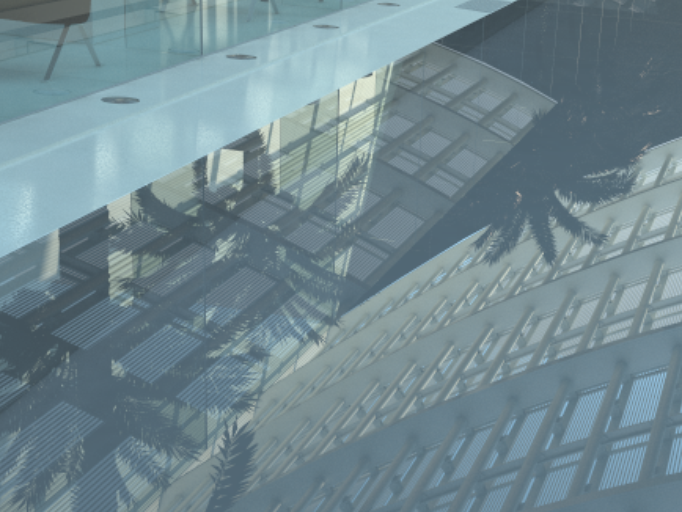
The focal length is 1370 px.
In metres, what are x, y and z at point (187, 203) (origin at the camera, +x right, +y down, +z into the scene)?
(-0.62, -0.21, 5.86)

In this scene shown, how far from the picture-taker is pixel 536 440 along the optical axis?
3671mm

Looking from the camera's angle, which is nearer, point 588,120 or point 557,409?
point 557,409

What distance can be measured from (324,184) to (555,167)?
1.27 m

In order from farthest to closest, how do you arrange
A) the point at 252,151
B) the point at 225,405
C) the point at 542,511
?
the point at 252,151 → the point at 225,405 → the point at 542,511

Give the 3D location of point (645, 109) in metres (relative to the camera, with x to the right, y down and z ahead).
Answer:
(1.88, -0.91, 8.49)

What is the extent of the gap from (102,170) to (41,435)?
2.79m

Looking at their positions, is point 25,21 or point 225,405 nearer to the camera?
point 225,405

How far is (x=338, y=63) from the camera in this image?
30.7 ft

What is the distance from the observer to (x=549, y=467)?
3.51 meters

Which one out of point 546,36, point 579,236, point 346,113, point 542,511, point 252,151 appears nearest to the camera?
point 542,511

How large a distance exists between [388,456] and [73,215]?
244 centimetres

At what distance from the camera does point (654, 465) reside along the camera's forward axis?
3535 mm

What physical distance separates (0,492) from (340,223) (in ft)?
8.46

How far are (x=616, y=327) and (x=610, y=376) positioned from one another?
462 millimetres

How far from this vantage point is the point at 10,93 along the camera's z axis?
6.95m

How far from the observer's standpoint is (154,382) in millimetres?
3988

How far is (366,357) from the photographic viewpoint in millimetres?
4234

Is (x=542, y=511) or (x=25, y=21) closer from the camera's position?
(x=542, y=511)

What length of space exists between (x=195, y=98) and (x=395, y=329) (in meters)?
3.69

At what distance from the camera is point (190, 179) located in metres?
6.24

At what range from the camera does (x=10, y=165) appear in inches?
244

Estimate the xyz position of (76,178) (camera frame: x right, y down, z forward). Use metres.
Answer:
(-1.11, -0.31, 6.11)
